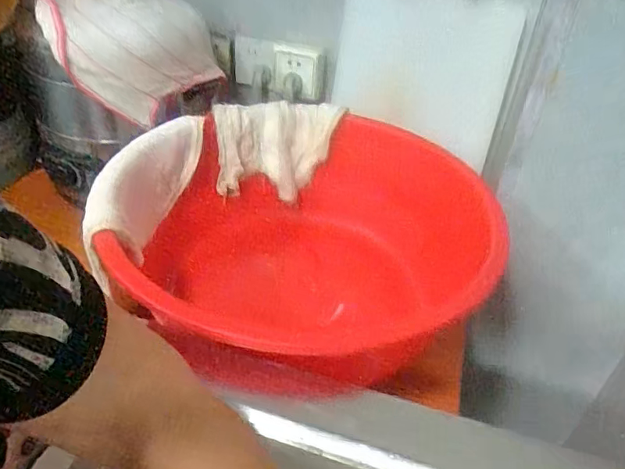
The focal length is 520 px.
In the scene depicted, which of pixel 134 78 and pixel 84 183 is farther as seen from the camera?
pixel 84 183

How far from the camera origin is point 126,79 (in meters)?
0.637

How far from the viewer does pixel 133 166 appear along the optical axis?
0.620 meters

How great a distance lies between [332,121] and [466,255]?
279mm

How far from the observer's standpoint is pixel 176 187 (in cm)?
69.0

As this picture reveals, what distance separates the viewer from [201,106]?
26.73 inches

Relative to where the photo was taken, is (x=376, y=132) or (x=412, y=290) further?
(x=412, y=290)

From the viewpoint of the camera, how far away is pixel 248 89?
81.8 centimetres

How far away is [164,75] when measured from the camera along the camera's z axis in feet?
2.134

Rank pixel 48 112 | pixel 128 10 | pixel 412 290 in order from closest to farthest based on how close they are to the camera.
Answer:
pixel 128 10, pixel 48 112, pixel 412 290

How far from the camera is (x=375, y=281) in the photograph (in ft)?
2.683

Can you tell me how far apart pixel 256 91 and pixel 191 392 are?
1.975 feet

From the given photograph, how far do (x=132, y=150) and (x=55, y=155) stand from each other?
7.00 inches

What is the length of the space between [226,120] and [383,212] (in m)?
0.263

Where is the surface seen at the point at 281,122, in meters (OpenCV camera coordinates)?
(-0.042, -0.154, 0.706)

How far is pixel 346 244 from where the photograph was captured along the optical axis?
2.602 ft

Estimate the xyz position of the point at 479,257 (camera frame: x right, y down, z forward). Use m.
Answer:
(0.244, 0.034, 0.753)

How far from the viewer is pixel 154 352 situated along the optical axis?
1.009 ft

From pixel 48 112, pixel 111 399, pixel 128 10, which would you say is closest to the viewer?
pixel 111 399

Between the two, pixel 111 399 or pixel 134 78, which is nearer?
pixel 111 399

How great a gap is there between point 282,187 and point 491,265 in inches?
12.77

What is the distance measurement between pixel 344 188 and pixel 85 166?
14.41 inches

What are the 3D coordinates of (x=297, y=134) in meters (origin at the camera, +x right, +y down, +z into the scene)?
(-0.021, -0.139, 0.721)
